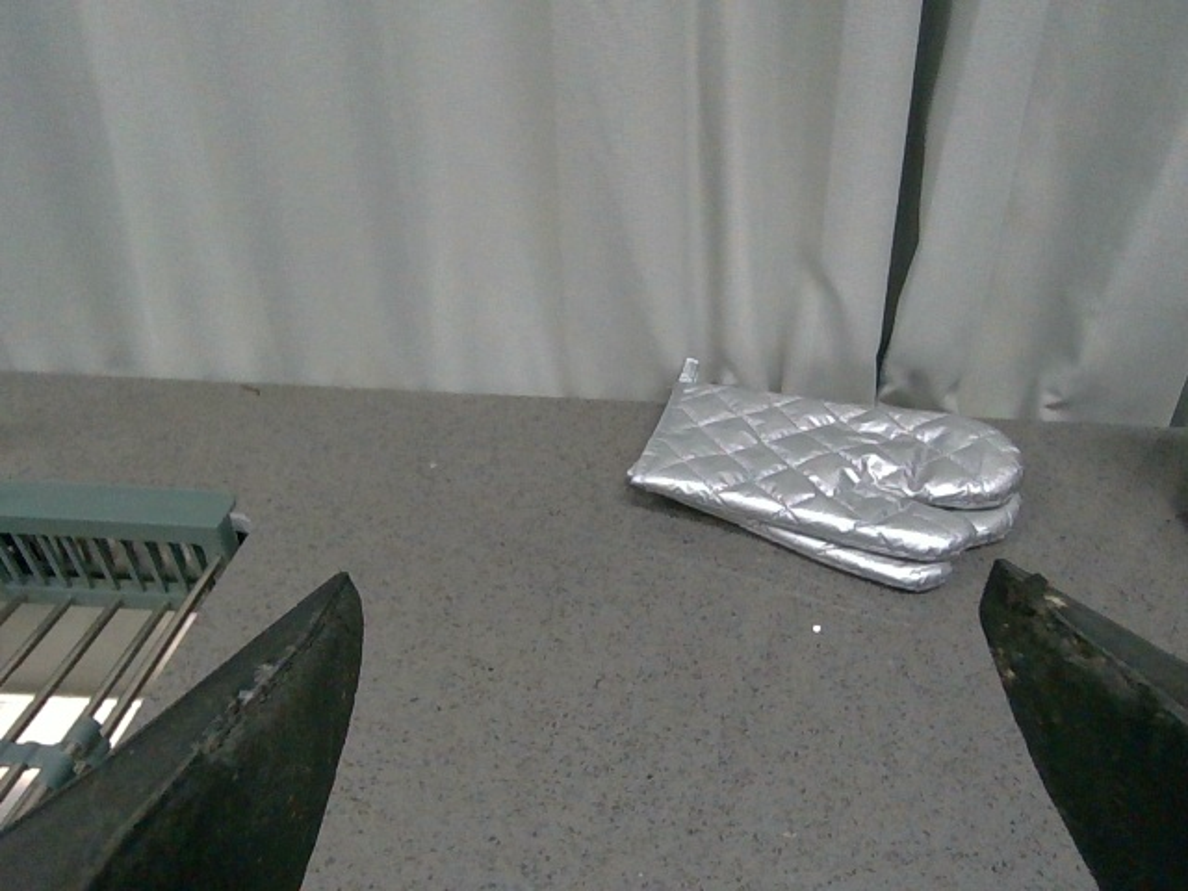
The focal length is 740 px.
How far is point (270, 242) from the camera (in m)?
0.596
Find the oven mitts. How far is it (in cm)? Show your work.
Position in the image: (838, 489)
Endpoints: (651, 438), (1012, 521)
Apparent size = √((1012 - 651)² + (521 - 438)²) = 370 px
Physical size ≈ 25.0 cm
Distance from the camera = focal length · physical size / apparent size = 740 · 25.0 / 370 = 50.0 cm
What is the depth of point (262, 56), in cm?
52.1
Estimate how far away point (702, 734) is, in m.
0.378
